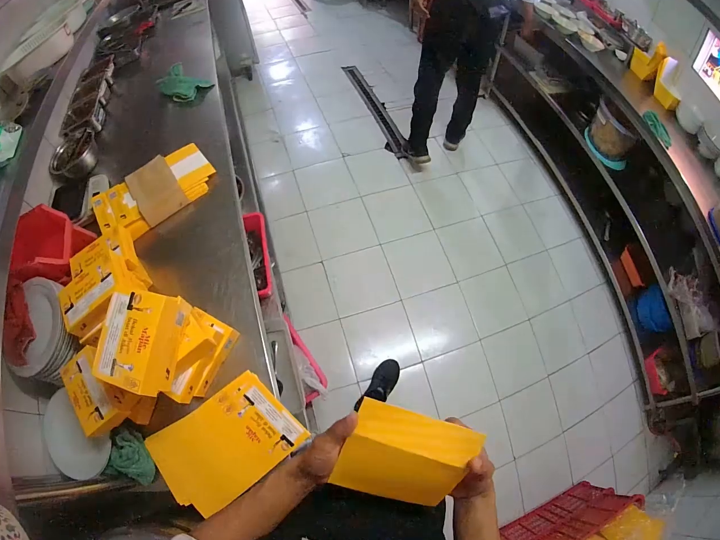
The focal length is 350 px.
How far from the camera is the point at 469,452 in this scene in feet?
1.151

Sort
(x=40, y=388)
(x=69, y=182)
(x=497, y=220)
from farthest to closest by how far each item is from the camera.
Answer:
1. (x=497, y=220)
2. (x=69, y=182)
3. (x=40, y=388)

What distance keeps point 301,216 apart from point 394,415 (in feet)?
4.877

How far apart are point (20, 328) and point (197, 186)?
0.562 metres

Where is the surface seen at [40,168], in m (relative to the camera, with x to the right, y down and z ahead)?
(-1.021, -0.353, 0.742)

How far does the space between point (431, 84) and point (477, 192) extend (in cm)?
67.6

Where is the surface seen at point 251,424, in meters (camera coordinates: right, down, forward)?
(-0.193, 0.290, 0.580)

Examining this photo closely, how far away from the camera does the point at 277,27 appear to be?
8.650ft

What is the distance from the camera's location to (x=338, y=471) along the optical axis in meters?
0.384

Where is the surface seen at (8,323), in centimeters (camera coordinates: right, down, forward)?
(-73.1, 11.4, 44.2)

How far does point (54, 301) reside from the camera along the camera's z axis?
50.0cm

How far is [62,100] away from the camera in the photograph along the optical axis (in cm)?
88.3

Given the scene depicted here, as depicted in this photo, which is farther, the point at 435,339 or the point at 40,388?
the point at 435,339

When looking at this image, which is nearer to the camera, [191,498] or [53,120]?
[191,498]

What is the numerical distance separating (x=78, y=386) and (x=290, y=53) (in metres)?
2.811

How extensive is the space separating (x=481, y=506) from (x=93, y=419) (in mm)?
665

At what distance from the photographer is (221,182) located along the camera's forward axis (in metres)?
0.823

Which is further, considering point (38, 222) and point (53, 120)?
point (53, 120)

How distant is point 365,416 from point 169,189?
2.436 ft

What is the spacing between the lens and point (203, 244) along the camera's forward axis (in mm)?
774

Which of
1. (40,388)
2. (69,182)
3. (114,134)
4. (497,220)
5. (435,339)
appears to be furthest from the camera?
(497,220)

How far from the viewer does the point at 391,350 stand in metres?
1.489

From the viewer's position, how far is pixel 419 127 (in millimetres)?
1690
